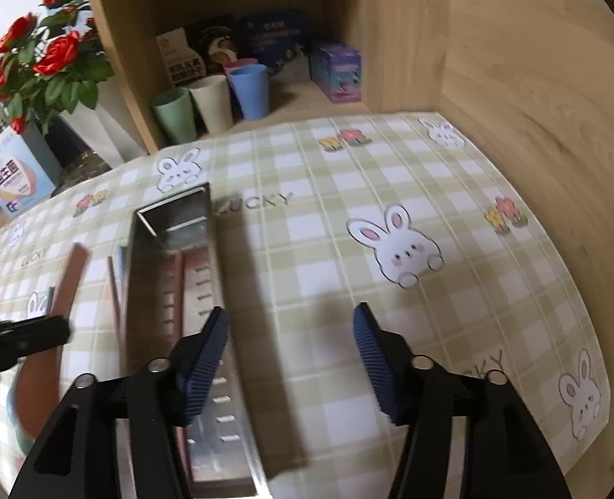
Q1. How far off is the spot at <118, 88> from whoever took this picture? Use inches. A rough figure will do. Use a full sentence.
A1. The distance from the camera to the spot at <118, 88> is 12 inches.

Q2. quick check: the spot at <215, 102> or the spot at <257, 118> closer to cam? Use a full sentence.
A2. Weighing the spot at <215, 102> against the spot at <257, 118> for camera distance, the nearer is the spot at <215, 102>.

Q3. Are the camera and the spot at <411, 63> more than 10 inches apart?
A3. yes

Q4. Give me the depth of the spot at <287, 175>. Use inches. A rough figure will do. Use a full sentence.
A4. The spot at <287, 175> appears at a camera distance of 13 inches.

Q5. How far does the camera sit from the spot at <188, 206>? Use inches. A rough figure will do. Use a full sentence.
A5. The distance between the camera and the spot at <188, 206> comes out to 11 inches.

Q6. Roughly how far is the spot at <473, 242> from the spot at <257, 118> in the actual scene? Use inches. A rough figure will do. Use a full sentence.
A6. The Euclidean distance from the spot at <473, 242> to the spot at <257, 118> measures 17 inches.

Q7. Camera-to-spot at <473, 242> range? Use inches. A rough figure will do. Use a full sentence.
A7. The depth of the spot at <473, 242> is 10 inches.

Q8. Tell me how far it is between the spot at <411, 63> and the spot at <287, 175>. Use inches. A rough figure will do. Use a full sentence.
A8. Between the spot at <411, 63> and the spot at <287, 175>, the distance is 12 inches.

